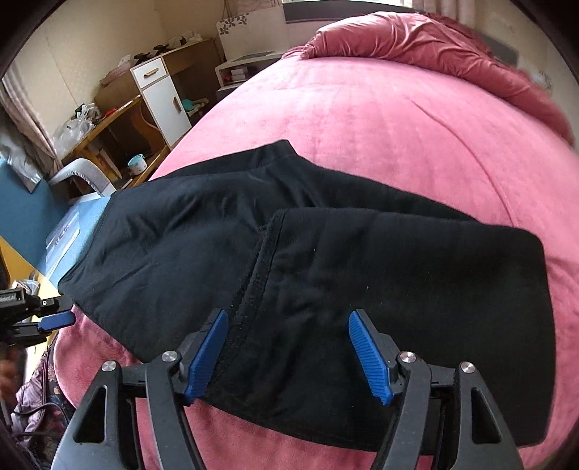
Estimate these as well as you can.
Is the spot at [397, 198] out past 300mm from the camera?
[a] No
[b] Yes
[a]
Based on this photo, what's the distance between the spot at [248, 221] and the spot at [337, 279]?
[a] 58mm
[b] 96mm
[b]
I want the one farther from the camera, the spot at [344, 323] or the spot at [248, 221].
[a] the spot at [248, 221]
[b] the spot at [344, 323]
[a]
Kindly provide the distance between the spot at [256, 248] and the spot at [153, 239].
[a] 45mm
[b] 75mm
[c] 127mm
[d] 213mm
[c]
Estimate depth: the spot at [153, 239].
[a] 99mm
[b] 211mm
[b]
